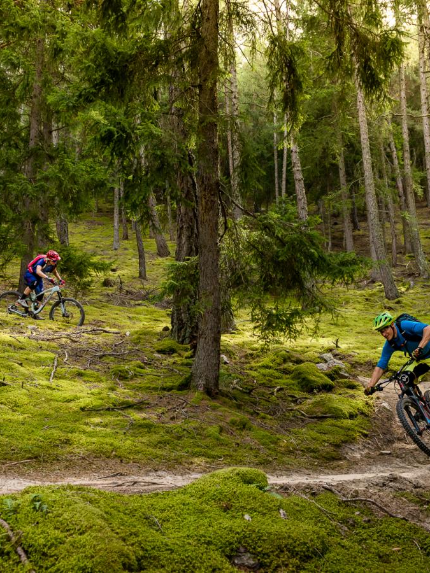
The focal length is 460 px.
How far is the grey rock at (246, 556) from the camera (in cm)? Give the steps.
Edge pixels: (235, 553), (256, 568)
Real span ≈ 19.7 cm
Span in the image = √((256 − 235)² + (568 − 553)²) = 26 px
Depth = focal length × real span ÷ span in the image = 460 × 19.7 ÷ 26 = 348.5 cm
